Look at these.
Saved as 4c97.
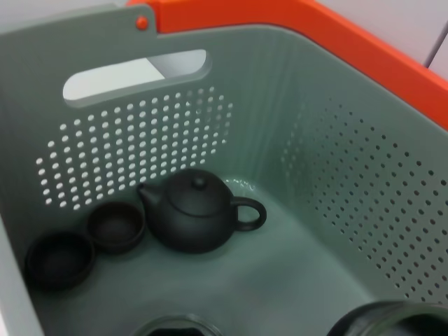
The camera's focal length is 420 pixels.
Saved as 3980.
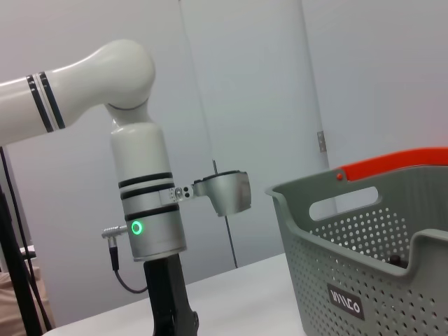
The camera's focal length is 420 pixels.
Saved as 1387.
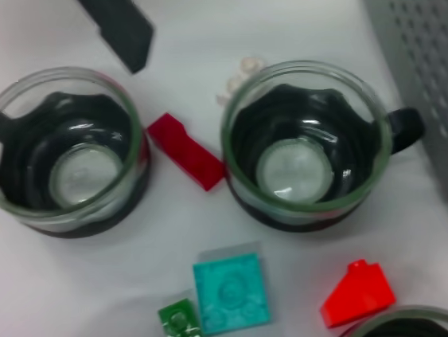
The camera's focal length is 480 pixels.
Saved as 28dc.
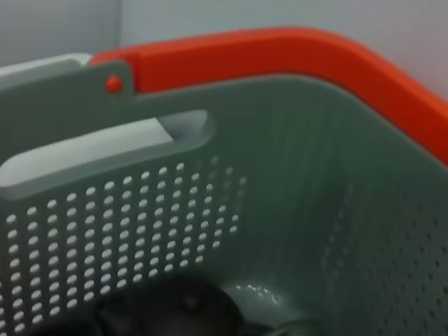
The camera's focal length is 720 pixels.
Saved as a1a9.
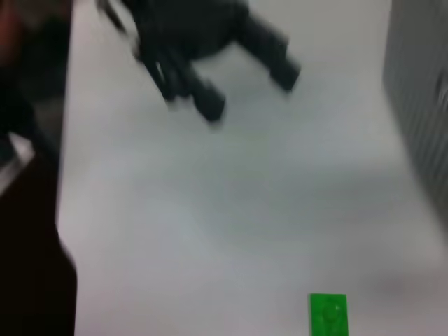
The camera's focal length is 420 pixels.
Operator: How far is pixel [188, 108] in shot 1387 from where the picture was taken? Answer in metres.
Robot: 0.284
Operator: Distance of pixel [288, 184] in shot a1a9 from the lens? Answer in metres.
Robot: 0.378
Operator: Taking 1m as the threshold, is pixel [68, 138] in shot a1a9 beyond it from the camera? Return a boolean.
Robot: False
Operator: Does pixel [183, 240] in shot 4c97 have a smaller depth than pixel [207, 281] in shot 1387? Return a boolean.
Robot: False
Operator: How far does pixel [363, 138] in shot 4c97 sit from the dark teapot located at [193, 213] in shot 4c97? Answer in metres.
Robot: 0.145
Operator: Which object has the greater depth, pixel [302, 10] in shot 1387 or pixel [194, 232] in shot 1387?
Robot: pixel [302, 10] in shot 1387
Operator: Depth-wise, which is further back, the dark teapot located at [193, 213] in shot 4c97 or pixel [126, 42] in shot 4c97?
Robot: dark teapot located at [193, 213] in shot 4c97
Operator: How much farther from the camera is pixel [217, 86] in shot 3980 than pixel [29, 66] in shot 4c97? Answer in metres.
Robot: 0.670
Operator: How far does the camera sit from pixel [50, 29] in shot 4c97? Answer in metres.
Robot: 0.248
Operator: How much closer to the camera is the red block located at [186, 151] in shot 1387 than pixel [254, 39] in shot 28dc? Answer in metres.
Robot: 0.094
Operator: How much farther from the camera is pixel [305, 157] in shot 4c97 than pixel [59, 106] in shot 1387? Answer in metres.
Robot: 0.134
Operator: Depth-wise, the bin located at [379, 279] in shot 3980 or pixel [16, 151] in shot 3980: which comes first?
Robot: bin located at [379, 279] in shot 3980
